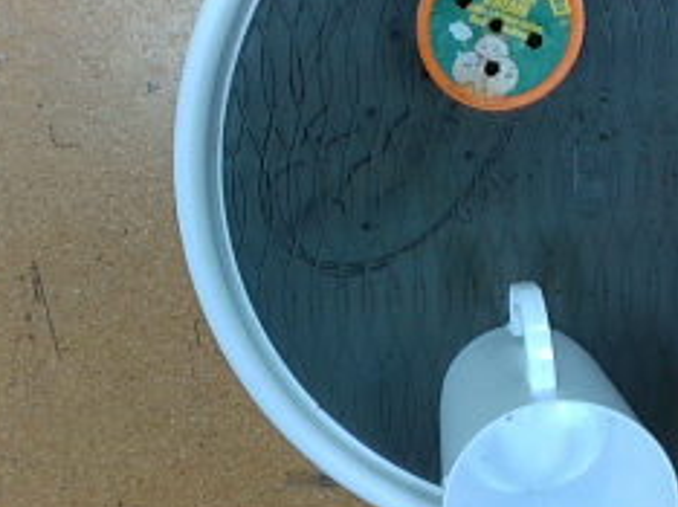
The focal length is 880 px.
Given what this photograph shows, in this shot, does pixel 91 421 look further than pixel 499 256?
Yes

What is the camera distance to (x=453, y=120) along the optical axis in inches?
12.56

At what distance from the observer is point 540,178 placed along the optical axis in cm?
32.4

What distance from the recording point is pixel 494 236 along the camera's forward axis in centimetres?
33.1

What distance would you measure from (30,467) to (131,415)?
7.5 centimetres

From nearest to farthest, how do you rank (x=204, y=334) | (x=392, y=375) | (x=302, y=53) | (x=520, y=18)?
1. (x=520, y=18)
2. (x=302, y=53)
3. (x=392, y=375)
4. (x=204, y=334)

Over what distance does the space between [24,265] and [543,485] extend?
13.19 inches

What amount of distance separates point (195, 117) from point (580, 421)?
181 millimetres

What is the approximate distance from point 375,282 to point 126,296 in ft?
0.792

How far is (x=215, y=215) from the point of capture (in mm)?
331

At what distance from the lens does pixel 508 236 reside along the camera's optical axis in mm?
331

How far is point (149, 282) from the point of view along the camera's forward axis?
20.95 inches

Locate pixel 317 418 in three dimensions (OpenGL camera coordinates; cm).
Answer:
(-0.8, -6.5, -35.2)

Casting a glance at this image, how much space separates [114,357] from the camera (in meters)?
0.548

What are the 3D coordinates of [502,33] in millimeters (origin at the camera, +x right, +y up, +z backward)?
(50, 68, -270)

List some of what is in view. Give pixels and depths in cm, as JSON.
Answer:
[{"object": "cup", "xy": [557, 488], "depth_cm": 33.8}]

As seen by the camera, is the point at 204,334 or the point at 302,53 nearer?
the point at 302,53

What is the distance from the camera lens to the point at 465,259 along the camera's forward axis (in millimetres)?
335
